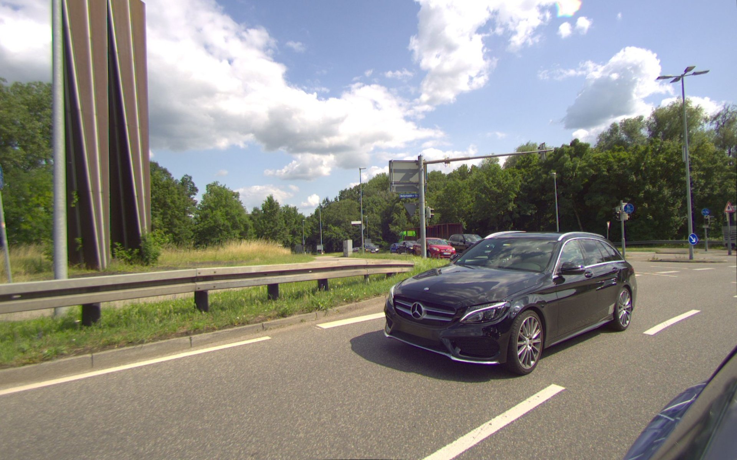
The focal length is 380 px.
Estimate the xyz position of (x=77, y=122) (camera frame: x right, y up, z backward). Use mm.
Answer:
(-10911, 3809, -14530)

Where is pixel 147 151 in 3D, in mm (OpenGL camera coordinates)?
(-9766, 3233, -17269)

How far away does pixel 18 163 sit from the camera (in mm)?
54418

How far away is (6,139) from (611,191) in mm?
78504

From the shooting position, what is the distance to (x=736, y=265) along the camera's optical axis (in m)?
17.2

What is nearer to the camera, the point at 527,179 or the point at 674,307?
the point at 674,307

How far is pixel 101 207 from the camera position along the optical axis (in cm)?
1493

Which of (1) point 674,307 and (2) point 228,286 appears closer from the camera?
(2) point 228,286

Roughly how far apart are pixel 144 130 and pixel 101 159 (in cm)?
277

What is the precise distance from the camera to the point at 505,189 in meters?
48.7

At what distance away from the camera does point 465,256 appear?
19.3 feet

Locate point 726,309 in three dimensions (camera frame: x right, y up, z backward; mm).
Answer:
(6882, -1540, -7232)

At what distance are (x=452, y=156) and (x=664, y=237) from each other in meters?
34.7

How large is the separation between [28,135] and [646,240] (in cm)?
8061

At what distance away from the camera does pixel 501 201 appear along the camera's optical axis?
4929 centimetres

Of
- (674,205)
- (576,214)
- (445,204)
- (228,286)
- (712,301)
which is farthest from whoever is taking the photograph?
(445,204)

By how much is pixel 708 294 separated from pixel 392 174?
45.8ft

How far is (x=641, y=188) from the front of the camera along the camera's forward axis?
41.7m

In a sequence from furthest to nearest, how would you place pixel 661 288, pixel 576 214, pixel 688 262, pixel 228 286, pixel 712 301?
pixel 576 214 → pixel 688 262 → pixel 661 288 → pixel 712 301 → pixel 228 286

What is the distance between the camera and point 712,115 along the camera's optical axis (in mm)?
50413

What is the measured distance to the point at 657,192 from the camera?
40940mm

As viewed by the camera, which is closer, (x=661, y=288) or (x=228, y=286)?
(x=228, y=286)

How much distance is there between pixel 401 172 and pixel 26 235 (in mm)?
44020
